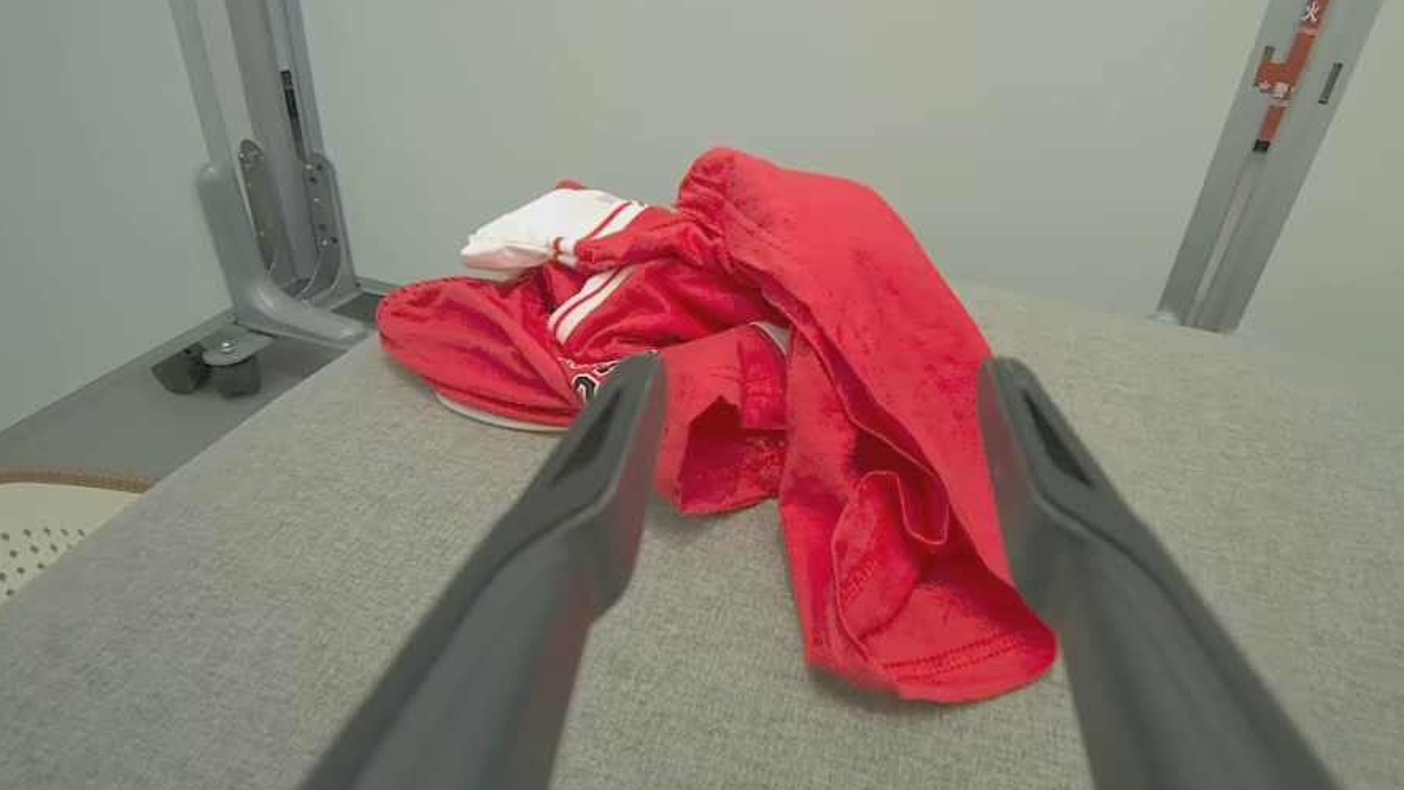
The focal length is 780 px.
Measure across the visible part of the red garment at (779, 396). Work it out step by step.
True size ≈ 14.6 cm
Edges: (695, 512), (903, 225)
Size in pixels = √((903 − 695)² + (512 − 225)²) = 354 px
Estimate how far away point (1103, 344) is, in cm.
43.2
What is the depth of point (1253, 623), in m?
0.263
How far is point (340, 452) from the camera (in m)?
0.310
